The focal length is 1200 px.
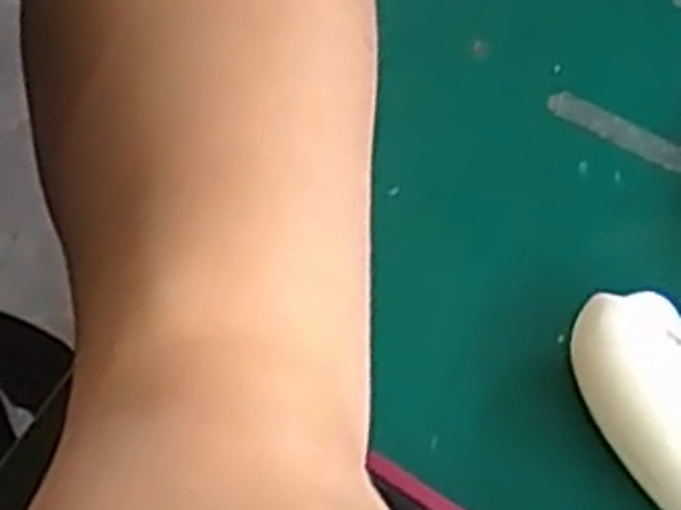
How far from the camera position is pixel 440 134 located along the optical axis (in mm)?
303

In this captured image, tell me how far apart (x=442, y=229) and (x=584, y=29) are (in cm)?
7.2

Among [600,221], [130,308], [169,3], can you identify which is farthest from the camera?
[600,221]

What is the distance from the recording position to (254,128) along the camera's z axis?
209mm

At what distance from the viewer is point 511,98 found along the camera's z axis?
307 mm

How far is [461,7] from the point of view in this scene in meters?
0.319

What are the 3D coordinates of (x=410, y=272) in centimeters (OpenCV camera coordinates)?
(1.7, 0.4, 28.8)

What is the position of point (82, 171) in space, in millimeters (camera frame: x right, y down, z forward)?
(-50, -16, 232)

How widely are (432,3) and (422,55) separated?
0.018m

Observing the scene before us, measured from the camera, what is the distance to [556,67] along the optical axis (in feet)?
1.020

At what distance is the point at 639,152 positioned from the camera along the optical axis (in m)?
0.298

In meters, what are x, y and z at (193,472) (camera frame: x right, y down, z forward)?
(-0.019, 0.028, 0.153)

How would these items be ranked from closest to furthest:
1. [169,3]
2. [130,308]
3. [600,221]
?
1. [130,308]
2. [169,3]
3. [600,221]

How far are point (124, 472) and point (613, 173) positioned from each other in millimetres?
176

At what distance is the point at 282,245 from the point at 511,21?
0.151 metres

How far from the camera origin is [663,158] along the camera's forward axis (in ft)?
0.970

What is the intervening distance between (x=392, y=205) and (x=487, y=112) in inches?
1.46

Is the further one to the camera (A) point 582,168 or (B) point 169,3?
(A) point 582,168

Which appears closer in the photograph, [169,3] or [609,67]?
[169,3]

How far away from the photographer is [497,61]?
313mm

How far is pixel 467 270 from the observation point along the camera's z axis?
28.6cm

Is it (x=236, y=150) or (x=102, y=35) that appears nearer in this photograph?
(x=236, y=150)

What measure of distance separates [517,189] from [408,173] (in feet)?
0.090
